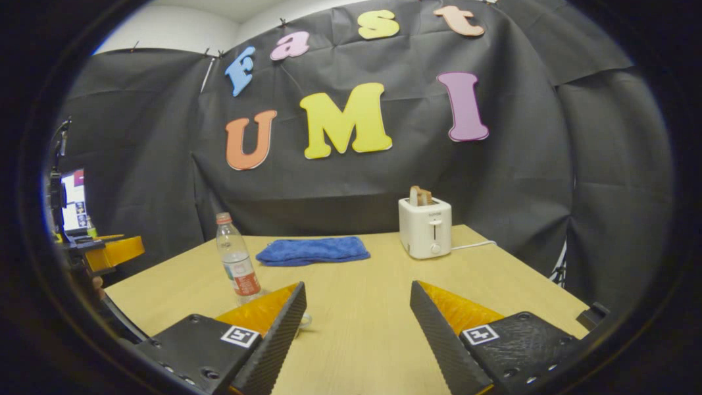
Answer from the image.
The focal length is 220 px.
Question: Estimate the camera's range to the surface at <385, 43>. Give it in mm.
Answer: Approximately 699 mm.

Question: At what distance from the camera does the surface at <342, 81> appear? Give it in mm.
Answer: It's roughly 763 mm from the lens.

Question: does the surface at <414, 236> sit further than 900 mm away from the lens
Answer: no

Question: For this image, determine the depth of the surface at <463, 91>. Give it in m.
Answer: It's about 0.591 m away.

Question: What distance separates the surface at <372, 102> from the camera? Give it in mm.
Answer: I'd estimate 732 mm.

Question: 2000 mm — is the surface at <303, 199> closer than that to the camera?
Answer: yes

